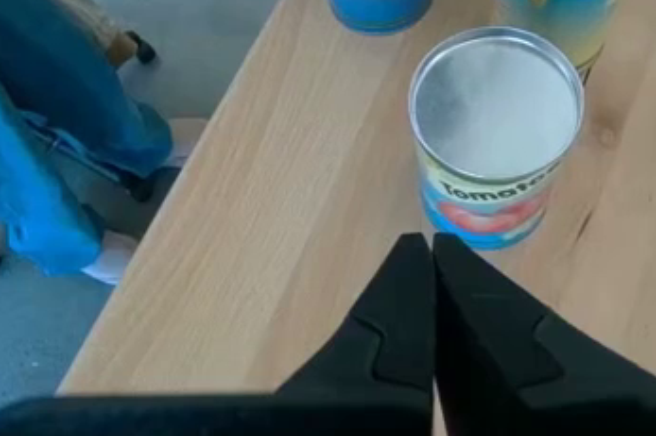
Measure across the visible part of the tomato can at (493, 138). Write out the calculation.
Physical size ≈ 6.0 cm
Opposite edges: (414, 138), (575, 138)
Apparent size = 575 - 414 = 161 px
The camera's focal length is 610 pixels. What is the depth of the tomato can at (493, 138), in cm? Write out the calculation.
Distance from the camera = focal length * physical size / apparent size = 610 * 6.0 / 161 = 22.7 cm
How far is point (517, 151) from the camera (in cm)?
22.9
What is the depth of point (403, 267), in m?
0.086
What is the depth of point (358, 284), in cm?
31.1
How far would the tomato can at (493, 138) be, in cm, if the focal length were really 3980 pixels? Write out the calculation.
Distance from the camera = focal length * physical size / apparent size = 3980 * 6.0 / 161 = 148.3 cm
